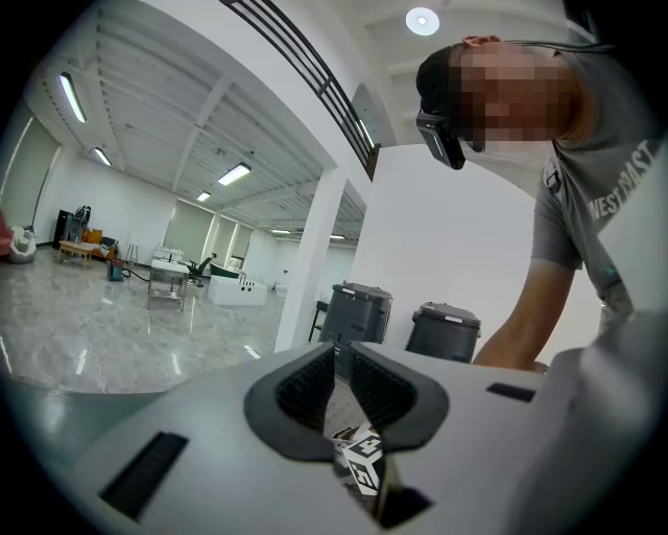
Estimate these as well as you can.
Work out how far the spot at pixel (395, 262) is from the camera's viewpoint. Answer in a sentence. The spot at pixel (395, 262) has a depth from the camera of 2.22 m.
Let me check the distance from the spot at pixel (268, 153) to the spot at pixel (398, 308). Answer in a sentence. As the crow flies, the spot at pixel (268, 153) to the spot at pixel (398, 308) is 2.99 m.
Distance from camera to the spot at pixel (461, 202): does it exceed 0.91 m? yes
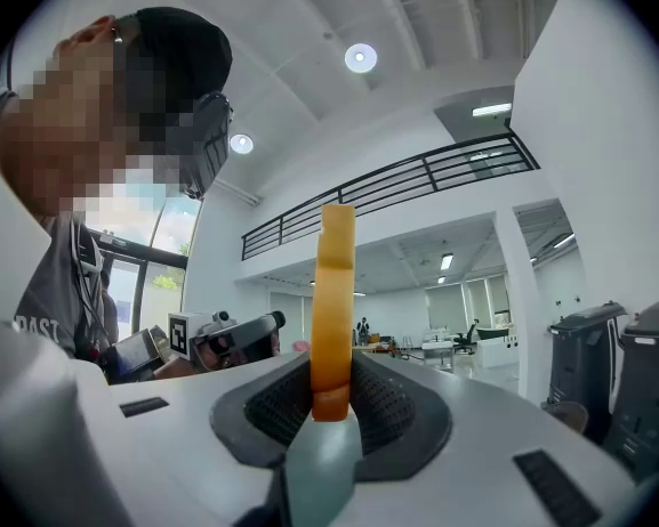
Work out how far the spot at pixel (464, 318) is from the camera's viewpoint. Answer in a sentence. The spot at pixel (464, 318) has a depth from the camera of 5.65 m.
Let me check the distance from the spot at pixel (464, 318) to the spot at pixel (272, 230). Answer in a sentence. As the crow flies, the spot at pixel (464, 318) to the spot at pixel (272, 230) is 7.53 m.
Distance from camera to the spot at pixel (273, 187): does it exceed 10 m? no
